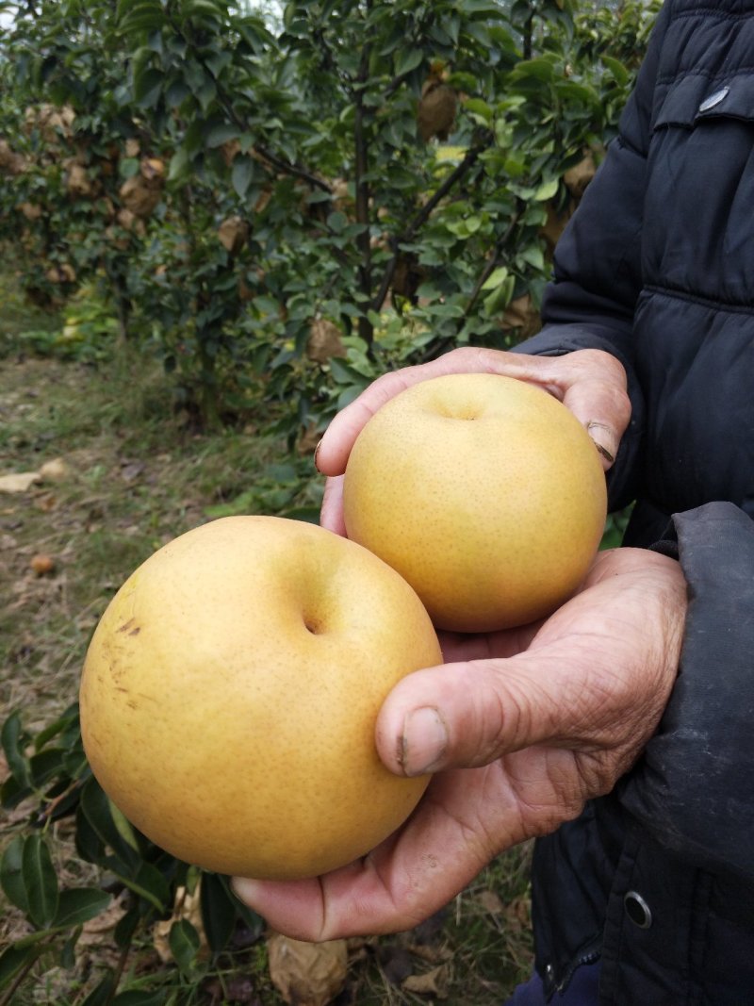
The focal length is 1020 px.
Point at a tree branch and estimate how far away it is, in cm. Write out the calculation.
Pixel: (426, 214)
Edges: (372, 306), (488, 134)
Size in pixels = sqrt((488 - 372)^2 + (306 - 134)^2) = 207 px
Real size ≈ 27.0 cm
Depth = focal length * real size / size in pixels = 1020 * 27.0 / 207 = 133.0 cm
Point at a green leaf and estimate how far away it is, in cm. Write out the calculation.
Pixel: (40, 881)
Edges: (33, 835), (45, 926)
Size in pixels = sqrt((45 - 33)^2 + (926 - 835)^2) = 92 px
Real size ≈ 6.0 cm
Depth = focal length * real size / size in pixels = 1020 * 6.0 / 92 = 66.5 cm
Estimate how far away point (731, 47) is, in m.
0.650
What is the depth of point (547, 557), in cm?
58.0
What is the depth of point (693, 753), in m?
0.510
